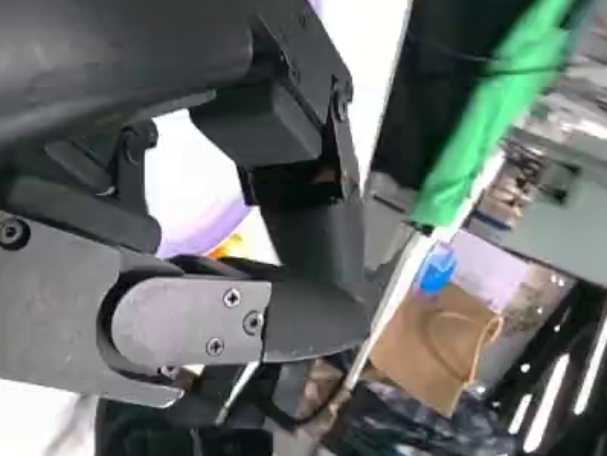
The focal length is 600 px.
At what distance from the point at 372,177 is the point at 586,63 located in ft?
17.625

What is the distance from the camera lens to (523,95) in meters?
1.180

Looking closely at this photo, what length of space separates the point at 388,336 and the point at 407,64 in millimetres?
792

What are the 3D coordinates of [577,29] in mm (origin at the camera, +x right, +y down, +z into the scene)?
(570, -417, 1293)

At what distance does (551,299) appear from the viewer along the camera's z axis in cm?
601.0

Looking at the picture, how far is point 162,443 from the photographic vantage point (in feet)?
1.168

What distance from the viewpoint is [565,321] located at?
5655mm

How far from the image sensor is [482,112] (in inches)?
37.16

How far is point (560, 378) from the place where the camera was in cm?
531.7

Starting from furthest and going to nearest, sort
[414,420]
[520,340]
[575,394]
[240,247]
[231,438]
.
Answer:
[520,340] > [575,394] > [414,420] > [240,247] > [231,438]

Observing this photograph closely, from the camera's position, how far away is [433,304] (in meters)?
1.549

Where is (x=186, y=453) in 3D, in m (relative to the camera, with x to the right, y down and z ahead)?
(-0.069, 0.135, 0.351)

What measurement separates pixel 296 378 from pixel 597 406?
3647 mm

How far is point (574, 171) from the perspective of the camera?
5.121 feet

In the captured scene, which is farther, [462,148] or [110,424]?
[462,148]

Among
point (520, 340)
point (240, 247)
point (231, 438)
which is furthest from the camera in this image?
point (520, 340)

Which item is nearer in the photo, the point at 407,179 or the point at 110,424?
the point at 110,424

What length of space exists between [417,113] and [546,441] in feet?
15.963

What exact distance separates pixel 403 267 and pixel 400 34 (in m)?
0.653

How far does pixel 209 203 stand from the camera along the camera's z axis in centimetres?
42.2

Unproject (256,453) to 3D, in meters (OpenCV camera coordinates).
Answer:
(-0.028, 0.135, 0.355)

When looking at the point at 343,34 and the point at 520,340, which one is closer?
the point at 343,34

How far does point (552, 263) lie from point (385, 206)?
464 mm
